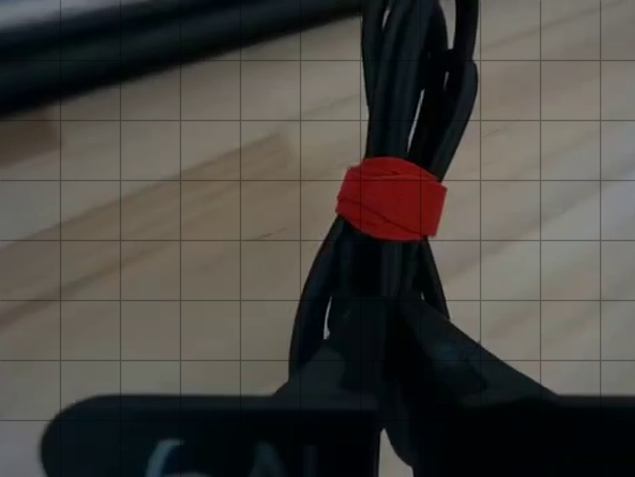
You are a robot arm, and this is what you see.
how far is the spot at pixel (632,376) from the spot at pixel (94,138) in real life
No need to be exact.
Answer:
Roughly 261 millimetres in a straight line.
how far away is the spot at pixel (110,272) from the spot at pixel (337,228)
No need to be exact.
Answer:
Estimated: 86 millimetres.
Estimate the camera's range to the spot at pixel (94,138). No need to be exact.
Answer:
The camera is 154 millimetres from the spot at pixel (94,138).
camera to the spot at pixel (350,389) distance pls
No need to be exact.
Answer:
The camera is 61 millimetres from the spot at pixel (350,389).
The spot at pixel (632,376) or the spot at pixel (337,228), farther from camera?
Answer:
The spot at pixel (632,376).
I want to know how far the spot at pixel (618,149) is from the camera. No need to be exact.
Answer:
About 219 millimetres from the camera.
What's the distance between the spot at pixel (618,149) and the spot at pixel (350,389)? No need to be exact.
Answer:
It comes to 235 millimetres.
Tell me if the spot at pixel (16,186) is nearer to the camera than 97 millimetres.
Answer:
No
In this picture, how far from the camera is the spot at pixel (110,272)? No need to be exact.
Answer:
It's 149 millimetres away.
